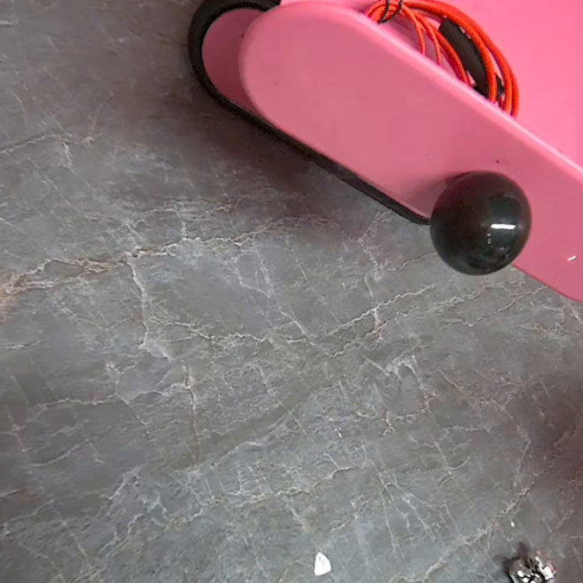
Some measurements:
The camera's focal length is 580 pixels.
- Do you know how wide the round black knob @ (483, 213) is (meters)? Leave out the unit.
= 0.029
